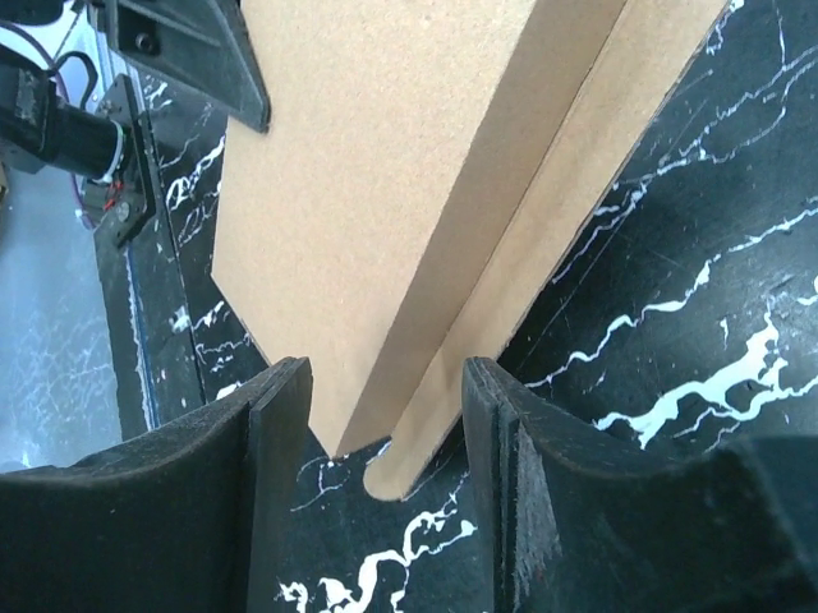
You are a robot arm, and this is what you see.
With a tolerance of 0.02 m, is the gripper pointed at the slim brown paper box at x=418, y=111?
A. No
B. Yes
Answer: A. No
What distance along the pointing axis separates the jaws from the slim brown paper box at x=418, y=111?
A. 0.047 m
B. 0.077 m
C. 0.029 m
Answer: A. 0.047 m
